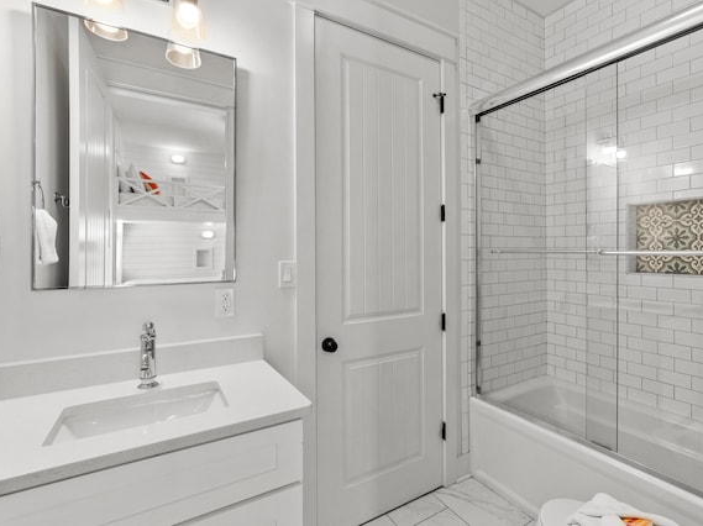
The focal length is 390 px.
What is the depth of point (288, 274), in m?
1.666
